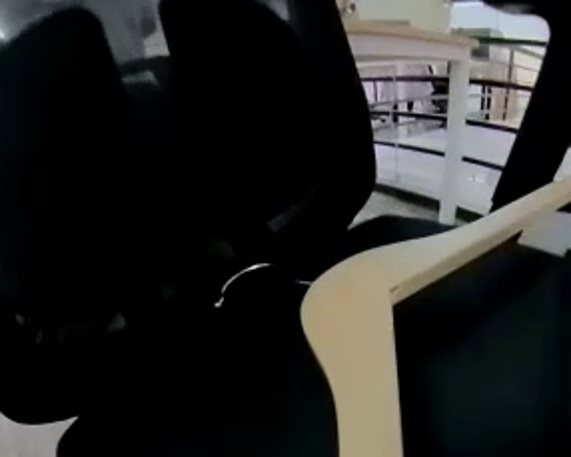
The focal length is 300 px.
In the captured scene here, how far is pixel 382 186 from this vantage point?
5.454 ft

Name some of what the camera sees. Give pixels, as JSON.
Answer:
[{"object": "black office chair", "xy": [96, 160]}]

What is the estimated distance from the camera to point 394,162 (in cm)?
173.3

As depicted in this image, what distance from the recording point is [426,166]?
1.610 m

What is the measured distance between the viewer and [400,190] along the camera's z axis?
5.136 feet
